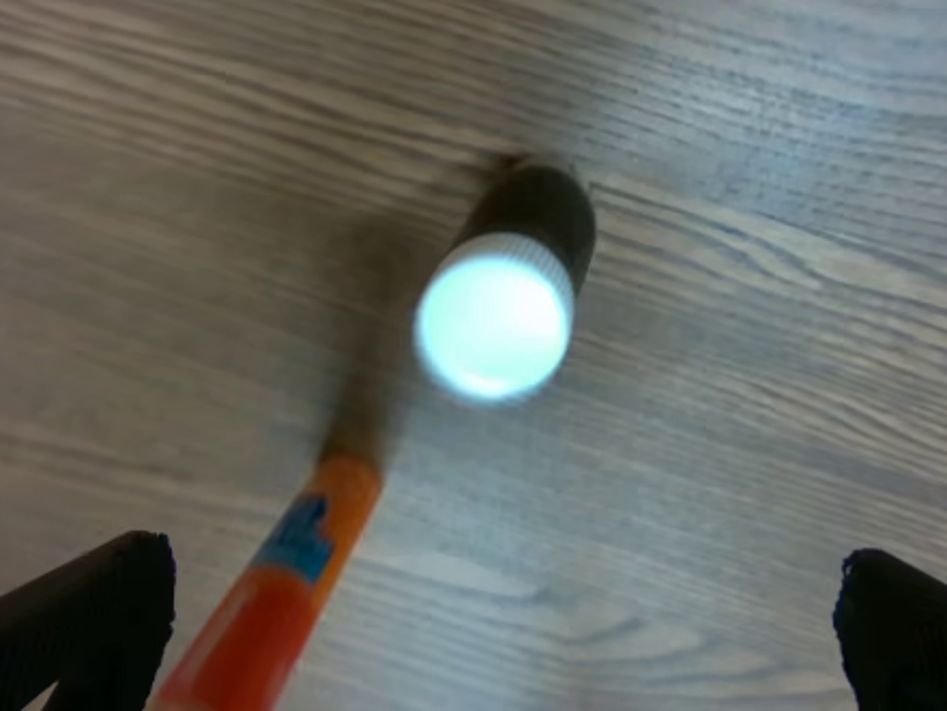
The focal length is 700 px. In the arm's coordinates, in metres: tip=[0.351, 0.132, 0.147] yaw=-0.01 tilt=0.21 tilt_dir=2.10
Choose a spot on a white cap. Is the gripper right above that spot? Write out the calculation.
White cap: at (492, 316)
Where the gripper would land: (549, 301)
Error right in the image ≈ -0.006 m
Error up in the image ≈ 0.022 m (as if seen from straight overhead; perspective puts the point's pixel below the landing spot)
Image right, in the arm's axes = (cos(yaw), sin(yaw)) = (cos(-0.01), sin(-0.01)) = (1.000, -0.010)
Image up, in the arm's axes = (-sin(yaw), cos(yaw)) = (0.010, 1.000)
Move = error right × image right + error up × image up = -0.006 × (1.000, -0.010) + 0.022 × (0.010, 1.000) = (-0.006, 0.022) m
New position = tip + move = (0.351, 0.132) + (-0.006, 0.022) = (0.345, 0.154) m
Distance to move = √((-0.006)² + 0.022²) = 0.023 m
Lined up (within 0.02 m)? 0.023 ≥ 0.02, so no
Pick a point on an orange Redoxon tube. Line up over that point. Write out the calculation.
Orange Redoxon tube: at (230, 675)
Where the gripper would land: (549, 301)
Error right in the image ≈ -0.074 m
Error up in the image ≈ -0.077 m
Image right, in the arm's axes = (cos(yaw), sin(yaw)) = (cos(-0.01), sin(-0.01)) = (1.000, -0.010)
Image up, in the arm's axes = (-sin(yaw), cos(yaw)) = (0.010, 1.000)
Move = error right × image right + error up × image up = -0.074 × (1.000, -0.010) + (-0.077) × (0.010, 1.000) = (-0.075, -0.076) m
New position = tip + move = (0.351, 0.132) + (-0.075, -0.076) = (0.276, 0.056) m
Distance to move = √((-0.075)² + (-0.076)²) = 0.107 m
Lined up before the move (within 0.02 m)? 0.107 ≥ 0.02, so no
